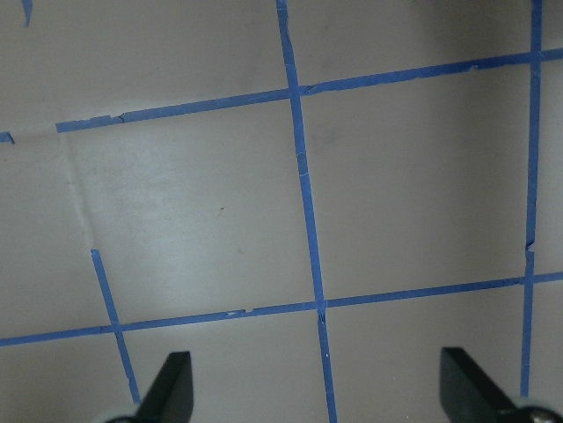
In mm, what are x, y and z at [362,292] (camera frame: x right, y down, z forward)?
(91, 92, 469)

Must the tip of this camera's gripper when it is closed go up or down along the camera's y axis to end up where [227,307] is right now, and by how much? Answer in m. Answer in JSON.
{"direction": "down", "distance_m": 0.055}

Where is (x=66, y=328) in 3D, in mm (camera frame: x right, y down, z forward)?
(-261, 141, 492)

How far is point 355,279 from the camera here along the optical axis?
1.525 feet

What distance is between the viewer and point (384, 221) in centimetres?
44.4

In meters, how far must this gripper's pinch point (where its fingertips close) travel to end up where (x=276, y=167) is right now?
0.289

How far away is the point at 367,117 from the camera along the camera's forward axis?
413mm

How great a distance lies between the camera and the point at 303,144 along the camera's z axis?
0.422 m

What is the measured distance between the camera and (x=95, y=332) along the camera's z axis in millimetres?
493

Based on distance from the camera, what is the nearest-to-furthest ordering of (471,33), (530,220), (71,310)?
1. (471,33)
2. (530,220)
3. (71,310)

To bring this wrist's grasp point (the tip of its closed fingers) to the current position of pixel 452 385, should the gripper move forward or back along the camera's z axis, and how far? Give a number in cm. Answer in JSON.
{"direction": "back", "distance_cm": 2.6}

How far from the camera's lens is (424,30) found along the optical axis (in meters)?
0.388

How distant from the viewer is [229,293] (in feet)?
1.553

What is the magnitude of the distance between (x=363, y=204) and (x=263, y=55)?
0.183 metres

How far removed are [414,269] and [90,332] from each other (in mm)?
390

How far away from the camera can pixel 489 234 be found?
44.6 cm

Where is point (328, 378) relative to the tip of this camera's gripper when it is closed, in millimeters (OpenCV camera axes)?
(44, 148, 344)

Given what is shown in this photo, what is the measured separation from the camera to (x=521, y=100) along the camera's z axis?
40.4 centimetres

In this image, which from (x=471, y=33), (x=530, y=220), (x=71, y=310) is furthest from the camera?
(x=71, y=310)

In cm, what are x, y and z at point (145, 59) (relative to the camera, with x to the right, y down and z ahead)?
(-13.5, -14.9, 40.1)

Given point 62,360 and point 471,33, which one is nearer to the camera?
point 471,33

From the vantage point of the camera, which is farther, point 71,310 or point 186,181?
point 71,310

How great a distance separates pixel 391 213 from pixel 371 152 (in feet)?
0.233

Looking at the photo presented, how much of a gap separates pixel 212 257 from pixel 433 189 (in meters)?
0.251

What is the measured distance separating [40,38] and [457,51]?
40.6 cm

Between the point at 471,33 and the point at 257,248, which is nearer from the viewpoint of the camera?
the point at 471,33

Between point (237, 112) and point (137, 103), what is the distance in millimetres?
101
